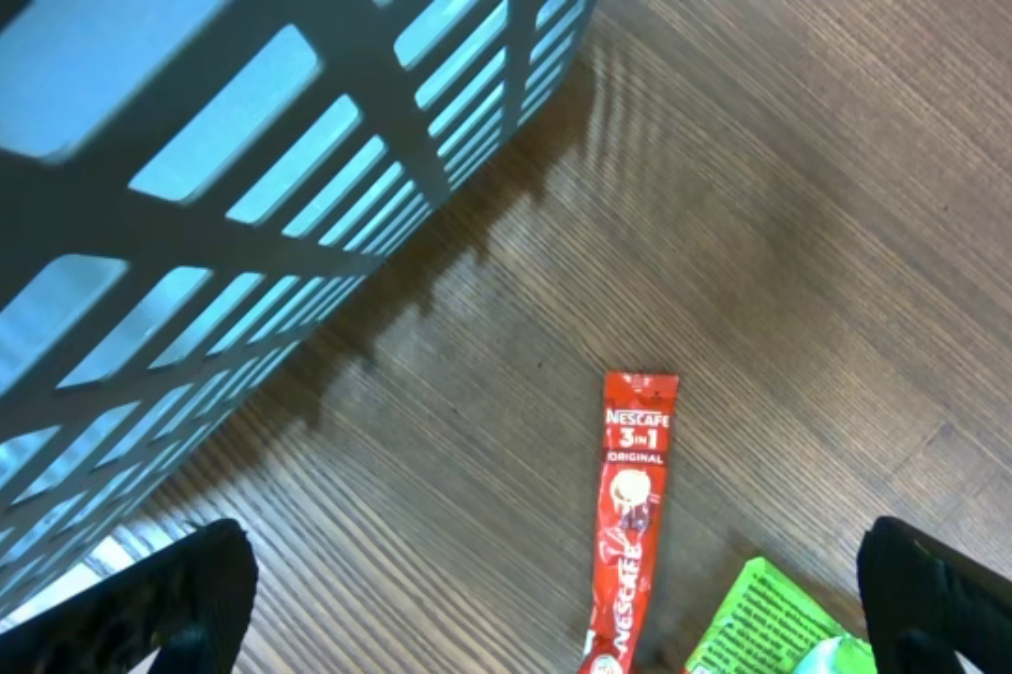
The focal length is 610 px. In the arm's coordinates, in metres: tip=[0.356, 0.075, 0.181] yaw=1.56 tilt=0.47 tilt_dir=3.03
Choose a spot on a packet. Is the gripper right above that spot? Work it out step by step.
Packet: at (639, 394)
Spot straight below the gripper: (538, 412)
Error right in the picture ≈ 0.047 m
Error up in the picture ≈ 0.010 m
Picture right, in the arm's axes = (cos(yaw), sin(yaw)) = (cos(1.56), sin(1.56)) = (0.011, 1.000)
Picture up, in the arm's axes = (-sin(yaw), cos(yaw)) = (-1.000, 0.011)
Move = error right · picture right + error up · picture up = 0.047 · (0.011, 1.000) + 0.010 · (-1.000, 0.011) = (-0.009, 0.047) m
Target = tip + move = (0.356, 0.075) + (-0.009, 0.047) = (0.347, 0.122) m
Length of the move = √((-0.009)² + 0.047²) = 0.048 m
Lined up (within 0.02 m)? 0.048 ≥ 0.02, so no
